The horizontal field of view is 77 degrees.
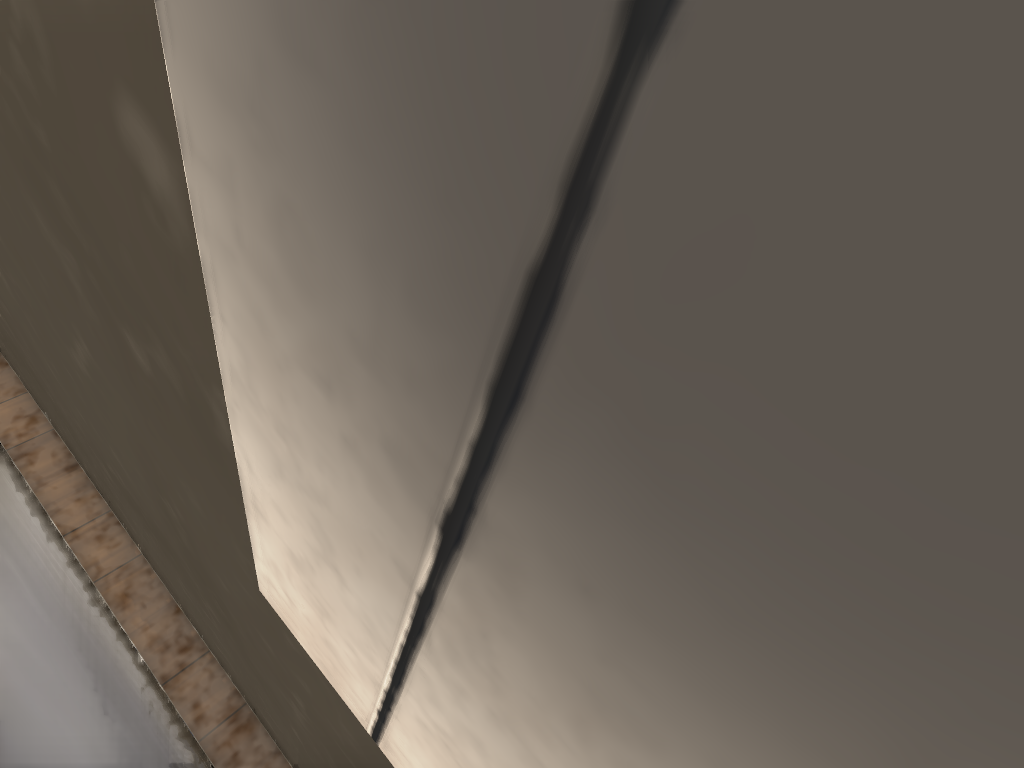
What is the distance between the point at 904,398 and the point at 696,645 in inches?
3.11

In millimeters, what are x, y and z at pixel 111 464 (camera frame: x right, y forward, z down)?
(-566, 906, 114)

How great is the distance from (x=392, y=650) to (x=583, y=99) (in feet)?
0.943

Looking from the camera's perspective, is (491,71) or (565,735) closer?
(491,71)

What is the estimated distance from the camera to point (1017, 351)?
0.234ft

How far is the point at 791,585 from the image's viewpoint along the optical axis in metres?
0.111

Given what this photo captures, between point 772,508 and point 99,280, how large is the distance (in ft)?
1.382

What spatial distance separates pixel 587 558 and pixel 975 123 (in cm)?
11.5

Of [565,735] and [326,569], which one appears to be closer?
[565,735]

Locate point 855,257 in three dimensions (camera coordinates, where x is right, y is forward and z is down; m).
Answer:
(0.042, 0.079, -0.015)

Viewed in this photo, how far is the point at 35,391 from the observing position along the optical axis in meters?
1.337

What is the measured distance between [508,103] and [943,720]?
0.121 metres

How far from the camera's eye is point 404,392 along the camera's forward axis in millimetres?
179

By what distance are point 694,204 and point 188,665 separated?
4.744 feet

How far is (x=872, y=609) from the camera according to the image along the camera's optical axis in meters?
0.102

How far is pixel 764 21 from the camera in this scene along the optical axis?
74mm

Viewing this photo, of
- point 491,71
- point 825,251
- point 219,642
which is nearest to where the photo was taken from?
point 825,251

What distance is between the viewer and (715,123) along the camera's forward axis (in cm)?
8.3

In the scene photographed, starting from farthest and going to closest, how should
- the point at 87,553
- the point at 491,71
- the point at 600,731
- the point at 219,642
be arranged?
the point at 87,553
the point at 219,642
the point at 600,731
the point at 491,71

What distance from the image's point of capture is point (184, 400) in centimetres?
38.4

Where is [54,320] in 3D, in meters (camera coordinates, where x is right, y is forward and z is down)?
(-0.443, 0.622, -0.061)

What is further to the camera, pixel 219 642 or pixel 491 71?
pixel 219 642

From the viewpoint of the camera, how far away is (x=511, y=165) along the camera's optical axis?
4.38 inches
